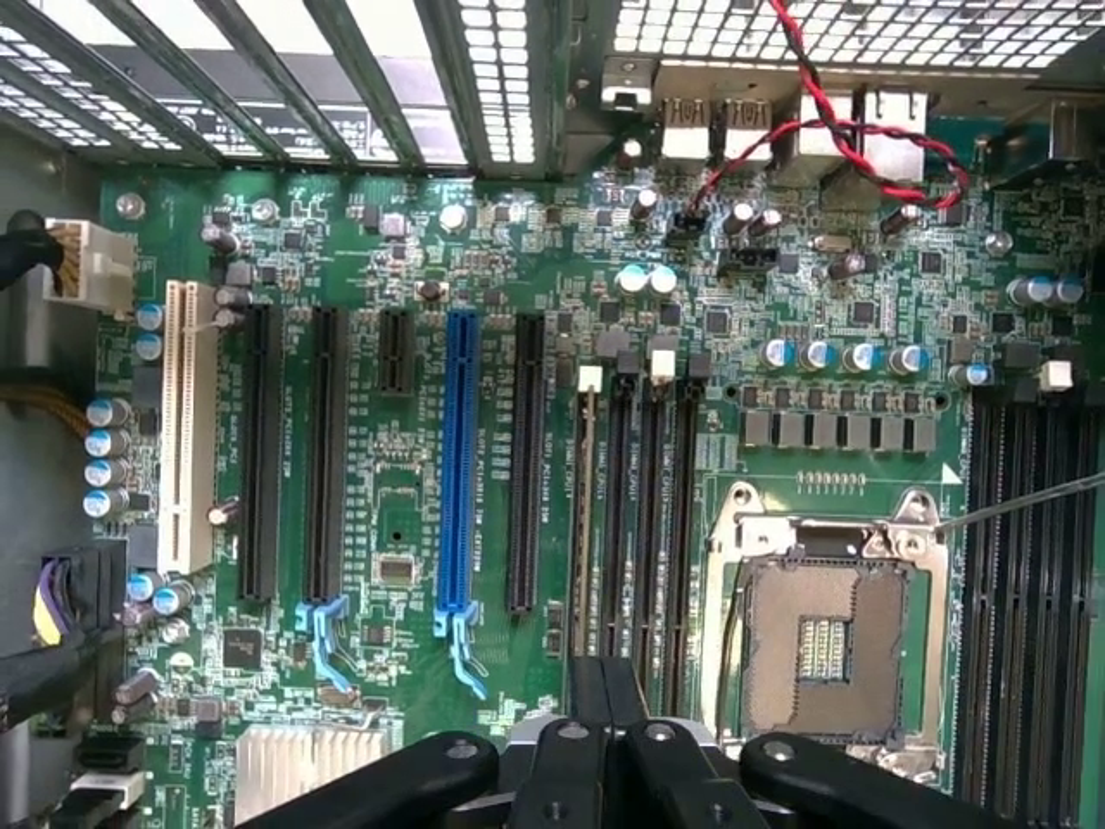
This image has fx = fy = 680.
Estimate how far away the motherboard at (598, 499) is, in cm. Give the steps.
Actual size: about 30.9 cm
Edge pixels: (90, 499), (1092, 499)
Apparent size = 1092 - 90 = 1002 px
Distance = focal length * actual size / apparent size = 680 * 30.9 / 1002 = 21.0 cm
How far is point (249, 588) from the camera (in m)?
0.207
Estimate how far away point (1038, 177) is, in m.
0.203
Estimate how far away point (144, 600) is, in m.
0.206
